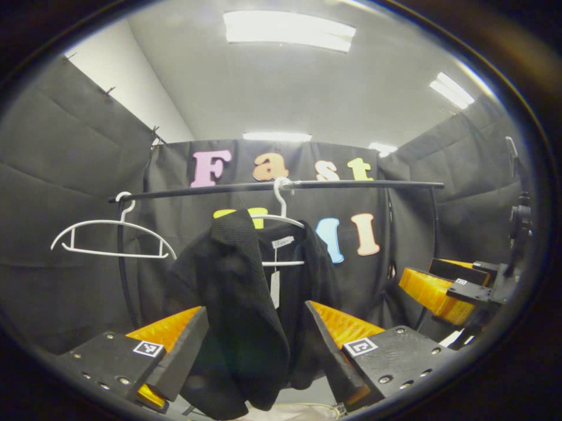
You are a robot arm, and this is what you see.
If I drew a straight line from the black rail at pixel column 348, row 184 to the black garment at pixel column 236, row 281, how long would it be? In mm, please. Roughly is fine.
325 millimeters
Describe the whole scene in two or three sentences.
A black rail runs across a space enclosed by dark curtains, holding an empty white hanger on the left and a black garment on another white hanger in the middle. Colourful letters, including the word "Fast", are fixed to the dark backdrop, and bright lights shine from the ceiling. Black and orange gripper jaws reach in from the bottom, and another orange and black gripper is visible on the right.
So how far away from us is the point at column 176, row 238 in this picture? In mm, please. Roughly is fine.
1049 millimeters
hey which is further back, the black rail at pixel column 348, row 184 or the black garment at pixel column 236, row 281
the black rail
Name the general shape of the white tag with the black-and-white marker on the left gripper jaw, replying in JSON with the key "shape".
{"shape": "square"}
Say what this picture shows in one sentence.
A fisheye view shows a gripper's black and orange jaws in front of a black garment hanging on a white hanger from a black rail.
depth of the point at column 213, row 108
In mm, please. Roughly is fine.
2335 millimeters
